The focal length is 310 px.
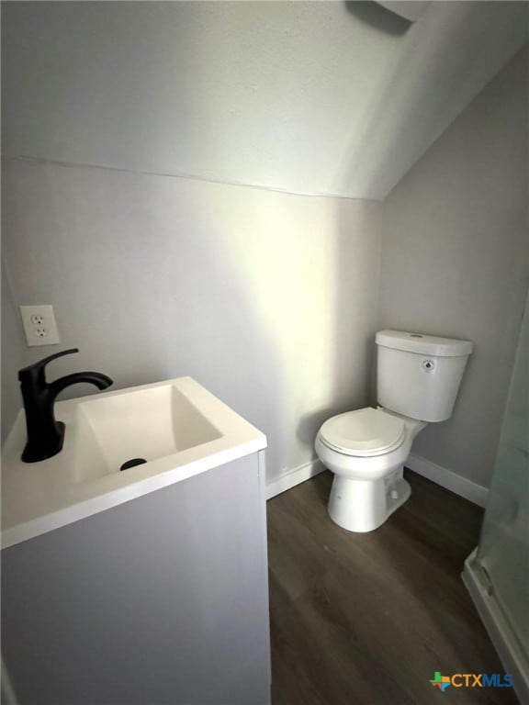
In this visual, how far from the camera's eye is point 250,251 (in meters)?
1.32

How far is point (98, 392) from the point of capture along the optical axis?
3.60 ft

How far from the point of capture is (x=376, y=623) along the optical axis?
1.09 metres

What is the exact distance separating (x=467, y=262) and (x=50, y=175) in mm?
1664

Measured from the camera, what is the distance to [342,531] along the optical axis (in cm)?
147

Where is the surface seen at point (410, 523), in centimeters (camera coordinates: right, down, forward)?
(71, 83, 150)

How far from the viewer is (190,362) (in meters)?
1.29

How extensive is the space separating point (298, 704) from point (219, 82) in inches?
71.9

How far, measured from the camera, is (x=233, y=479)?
2.09 ft

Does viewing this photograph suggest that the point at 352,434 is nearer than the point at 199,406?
No

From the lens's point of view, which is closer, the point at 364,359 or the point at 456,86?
the point at 456,86

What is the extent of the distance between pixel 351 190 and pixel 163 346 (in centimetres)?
117

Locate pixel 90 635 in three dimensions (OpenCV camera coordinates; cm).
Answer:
(-30, 49, 54)

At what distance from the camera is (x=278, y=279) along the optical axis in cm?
144

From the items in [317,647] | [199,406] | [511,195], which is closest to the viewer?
[199,406]

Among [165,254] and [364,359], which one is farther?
[364,359]

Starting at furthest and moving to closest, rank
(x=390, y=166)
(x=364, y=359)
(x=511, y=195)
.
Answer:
(x=364, y=359) → (x=390, y=166) → (x=511, y=195)

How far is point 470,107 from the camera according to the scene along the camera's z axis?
133 cm

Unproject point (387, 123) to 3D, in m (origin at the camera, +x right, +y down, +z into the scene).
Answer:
(0.49, -0.92, 1.24)

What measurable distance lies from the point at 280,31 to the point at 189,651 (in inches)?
60.4

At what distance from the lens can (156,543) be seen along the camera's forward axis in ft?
1.88

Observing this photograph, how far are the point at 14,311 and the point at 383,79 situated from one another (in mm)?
1410

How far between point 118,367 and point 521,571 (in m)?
1.52
